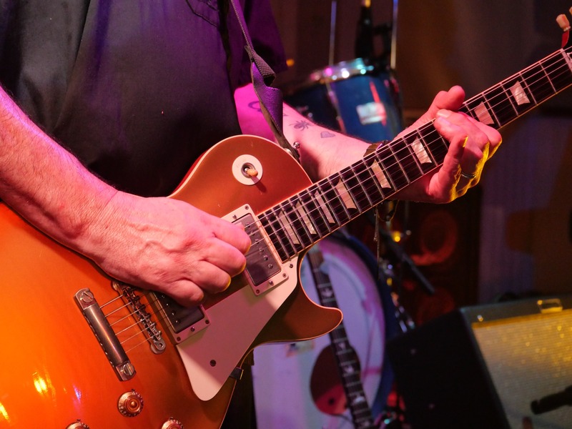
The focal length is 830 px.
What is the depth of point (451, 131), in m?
0.882
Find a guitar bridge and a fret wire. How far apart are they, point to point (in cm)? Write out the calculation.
Guitar bridge: at (104, 334), depth: about 75.1 cm
Fret wire: at (314, 214), depth: about 87.5 cm
Gap across the image: about 22.4 cm
Depth gap = 87.5 - 75.1 = 12.4 cm
Distance = sqrt(gap across the image^2 + depth gap^2) = sqrt(22.4^2 + 12.4^2) = 25.6 cm
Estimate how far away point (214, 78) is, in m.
0.861
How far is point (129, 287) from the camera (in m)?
0.777
